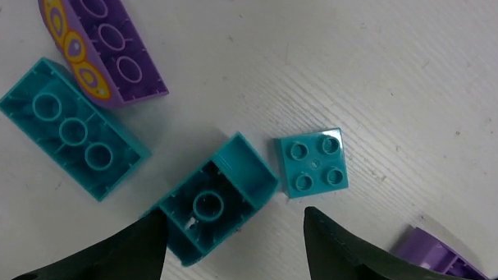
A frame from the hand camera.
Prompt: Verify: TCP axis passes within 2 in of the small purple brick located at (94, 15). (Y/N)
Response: N.

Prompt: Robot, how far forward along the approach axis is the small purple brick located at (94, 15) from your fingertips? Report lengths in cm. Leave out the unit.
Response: 6.2

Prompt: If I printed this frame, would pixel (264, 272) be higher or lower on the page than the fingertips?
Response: Lower.

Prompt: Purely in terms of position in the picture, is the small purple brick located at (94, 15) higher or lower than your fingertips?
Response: Higher.

